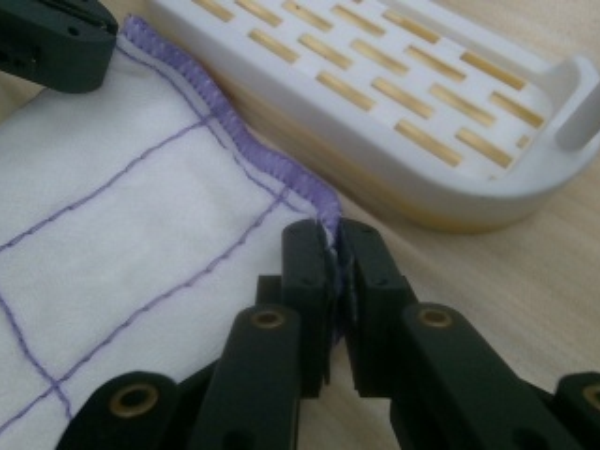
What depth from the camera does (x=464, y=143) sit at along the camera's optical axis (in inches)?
4.83

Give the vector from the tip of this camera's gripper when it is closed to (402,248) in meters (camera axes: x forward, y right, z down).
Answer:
(0.011, 0.025, 0.001)

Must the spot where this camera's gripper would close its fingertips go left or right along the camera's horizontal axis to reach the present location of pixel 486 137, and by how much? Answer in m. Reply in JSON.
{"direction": "right", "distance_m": 0.050}

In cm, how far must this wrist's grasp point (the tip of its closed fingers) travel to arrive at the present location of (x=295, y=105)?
4.4

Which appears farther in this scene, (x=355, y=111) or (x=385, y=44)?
(x=385, y=44)

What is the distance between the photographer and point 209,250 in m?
0.100

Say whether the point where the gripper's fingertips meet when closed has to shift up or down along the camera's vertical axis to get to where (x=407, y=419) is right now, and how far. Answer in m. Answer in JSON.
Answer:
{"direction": "down", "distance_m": 0.026}

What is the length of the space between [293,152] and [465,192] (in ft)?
0.193

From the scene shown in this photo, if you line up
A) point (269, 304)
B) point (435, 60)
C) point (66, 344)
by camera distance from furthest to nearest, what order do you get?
point (435, 60), point (66, 344), point (269, 304)

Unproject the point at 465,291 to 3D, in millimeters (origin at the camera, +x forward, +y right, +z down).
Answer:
(118, 48, 19)

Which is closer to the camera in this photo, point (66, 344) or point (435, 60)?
point (66, 344)

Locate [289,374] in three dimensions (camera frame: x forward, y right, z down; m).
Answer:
(0.056, -0.001, 0.020)

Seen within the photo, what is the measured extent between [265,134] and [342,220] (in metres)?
0.057

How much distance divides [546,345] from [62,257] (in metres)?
0.131

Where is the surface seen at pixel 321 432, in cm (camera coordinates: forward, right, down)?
(10.6, 0.6, 5.4)

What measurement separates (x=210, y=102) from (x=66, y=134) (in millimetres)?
46

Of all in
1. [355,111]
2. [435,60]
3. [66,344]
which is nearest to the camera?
[66,344]

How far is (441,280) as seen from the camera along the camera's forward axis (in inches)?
4.72

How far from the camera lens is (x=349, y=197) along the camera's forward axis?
0.430ft

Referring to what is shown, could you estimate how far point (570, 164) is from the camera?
0.339 ft

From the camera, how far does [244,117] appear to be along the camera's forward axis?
0.479 feet

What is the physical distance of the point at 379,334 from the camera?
74 mm

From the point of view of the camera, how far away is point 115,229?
106mm

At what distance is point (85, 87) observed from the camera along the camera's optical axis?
0.120 meters

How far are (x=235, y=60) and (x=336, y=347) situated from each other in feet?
0.299

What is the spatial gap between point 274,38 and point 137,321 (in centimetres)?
10.4
